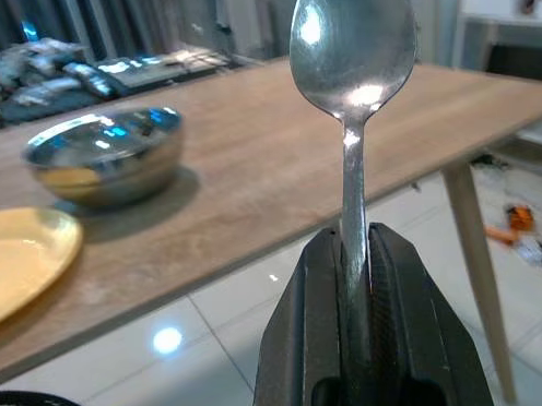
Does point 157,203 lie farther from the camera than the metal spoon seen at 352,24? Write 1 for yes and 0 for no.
1
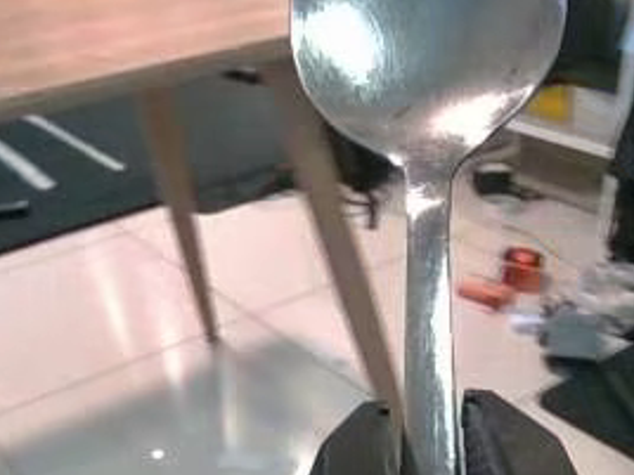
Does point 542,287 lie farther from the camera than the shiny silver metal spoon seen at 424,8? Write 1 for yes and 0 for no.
1
